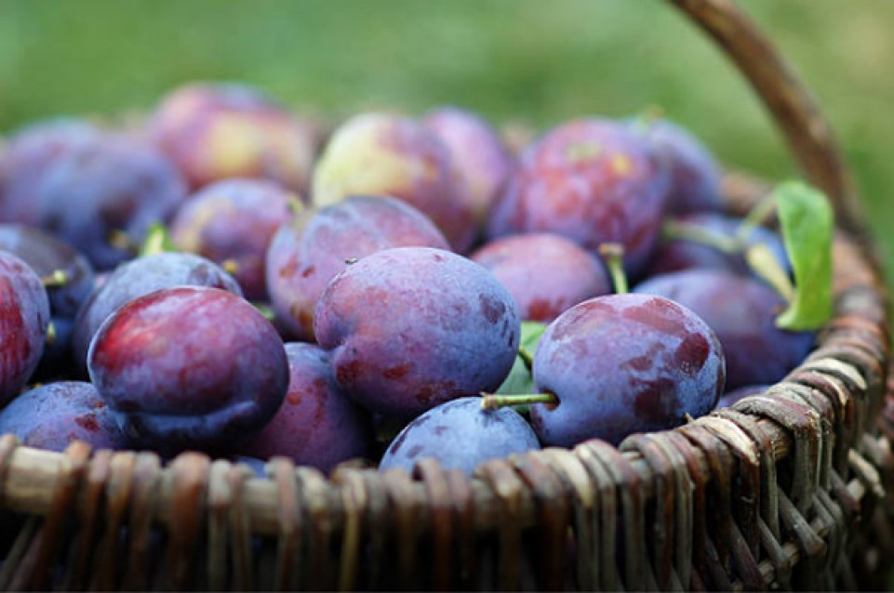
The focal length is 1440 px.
Can you tell how far the blue plum located at column 416, row 329 is from the camera? Use centimeters. A rough figure will do. Spell it out. -> Thirty centimetres
gripper aperture needed for the blue plum located at column 416, row 329? Use centimeters. A rough figure will do. Spell it out. -> Four centimetres
Give the depth of the green leaf located at column 806, row 254 relative to the camera. Use centimeters. A rough figure will do. Spell it out. -> Thirty-nine centimetres
Depth estimate for the plum stem located at column 515, row 400, please. Use centimeters. A rough figure will do. Spell it out. -> Thirty centimetres
